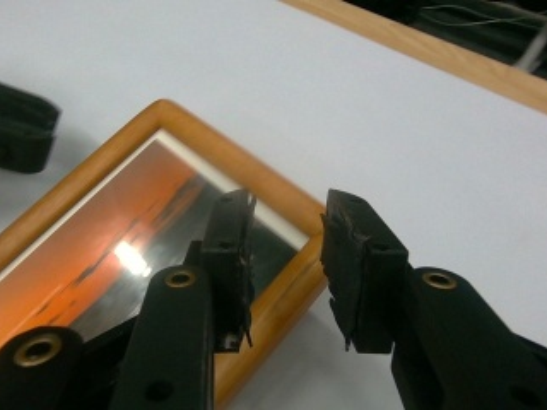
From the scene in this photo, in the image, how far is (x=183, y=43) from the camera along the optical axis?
0.33 meters

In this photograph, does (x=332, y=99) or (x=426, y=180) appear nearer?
(x=426, y=180)

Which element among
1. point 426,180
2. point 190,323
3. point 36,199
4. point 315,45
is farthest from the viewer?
point 315,45

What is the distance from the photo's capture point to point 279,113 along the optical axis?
0.906 feet

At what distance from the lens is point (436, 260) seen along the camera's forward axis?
8.11 inches

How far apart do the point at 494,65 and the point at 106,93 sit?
355mm

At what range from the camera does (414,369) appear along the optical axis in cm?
6.7

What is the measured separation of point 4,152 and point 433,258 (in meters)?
0.22

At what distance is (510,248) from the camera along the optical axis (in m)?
0.21

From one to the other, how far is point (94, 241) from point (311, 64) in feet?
0.79

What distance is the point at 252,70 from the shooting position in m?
0.31

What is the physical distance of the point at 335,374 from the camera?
0.17 m

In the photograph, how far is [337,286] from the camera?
91 millimetres

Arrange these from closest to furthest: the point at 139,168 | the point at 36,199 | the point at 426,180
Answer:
the point at 139,168 → the point at 36,199 → the point at 426,180

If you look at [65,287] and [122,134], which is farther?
[122,134]

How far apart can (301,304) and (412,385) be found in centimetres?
7.1

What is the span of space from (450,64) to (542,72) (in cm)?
142.3

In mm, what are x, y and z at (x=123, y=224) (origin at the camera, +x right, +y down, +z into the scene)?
(-65, 8, 157)

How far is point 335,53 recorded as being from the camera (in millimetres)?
334

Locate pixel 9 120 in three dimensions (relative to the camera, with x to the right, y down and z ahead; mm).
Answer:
(-125, -40, 167)

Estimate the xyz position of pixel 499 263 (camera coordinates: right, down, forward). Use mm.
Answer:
(122, 32, 207)

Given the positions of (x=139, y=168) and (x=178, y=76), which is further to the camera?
(x=178, y=76)

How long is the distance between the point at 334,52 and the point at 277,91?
0.264 feet
